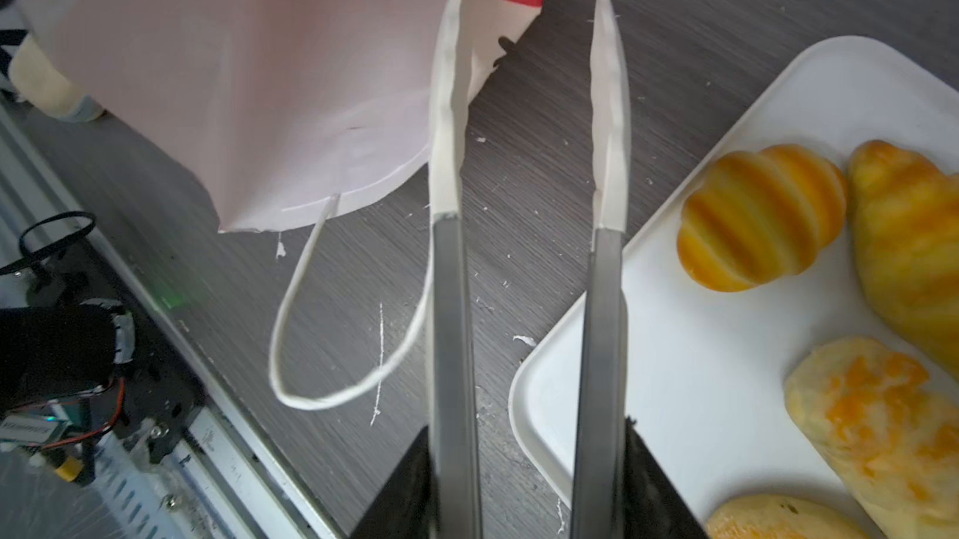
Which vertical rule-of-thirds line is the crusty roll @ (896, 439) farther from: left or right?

left

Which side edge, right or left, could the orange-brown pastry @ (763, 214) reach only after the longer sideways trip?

left

